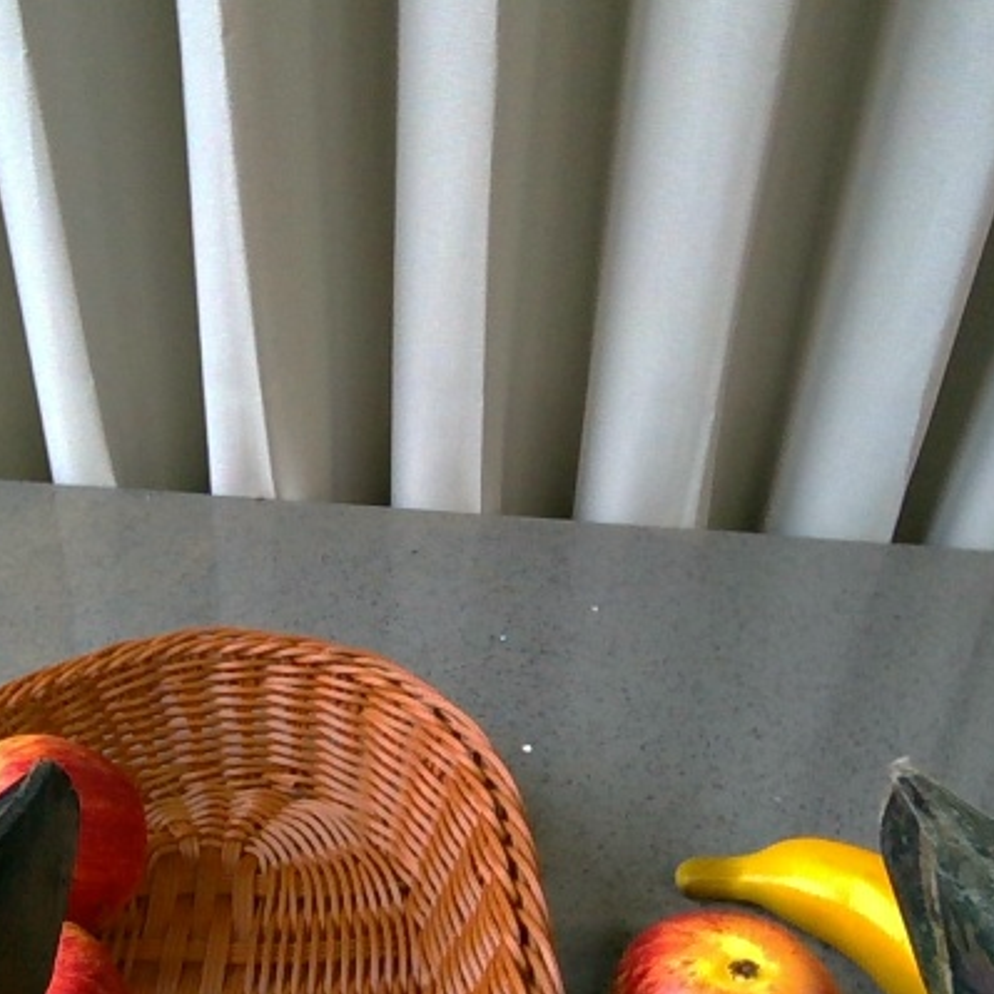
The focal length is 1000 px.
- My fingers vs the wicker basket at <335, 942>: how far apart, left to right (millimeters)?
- 25 mm left
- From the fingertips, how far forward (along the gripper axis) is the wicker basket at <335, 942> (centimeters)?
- ~16.7 cm
